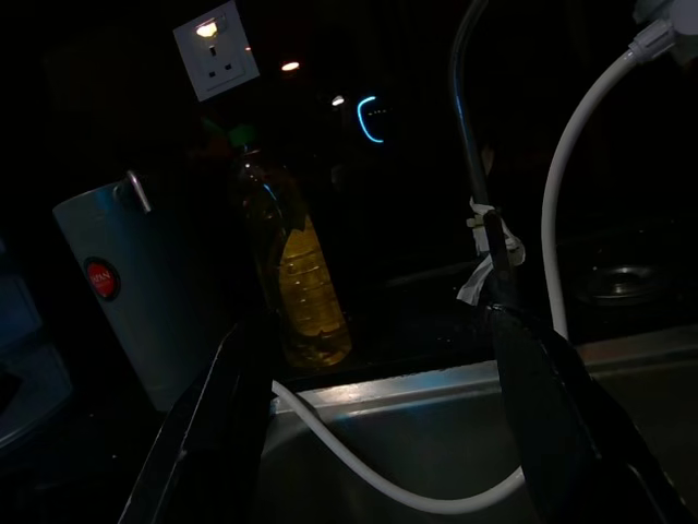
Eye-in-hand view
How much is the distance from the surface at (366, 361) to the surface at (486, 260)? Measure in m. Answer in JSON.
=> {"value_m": 0.161}
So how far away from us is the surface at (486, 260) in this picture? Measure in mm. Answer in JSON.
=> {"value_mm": 398}
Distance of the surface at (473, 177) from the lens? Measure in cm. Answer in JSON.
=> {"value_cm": 40.5}
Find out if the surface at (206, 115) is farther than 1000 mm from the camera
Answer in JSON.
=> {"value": false}
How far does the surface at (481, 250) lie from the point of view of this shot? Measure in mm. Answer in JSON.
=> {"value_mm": 417}
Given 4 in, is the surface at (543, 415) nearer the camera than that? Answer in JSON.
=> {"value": true}
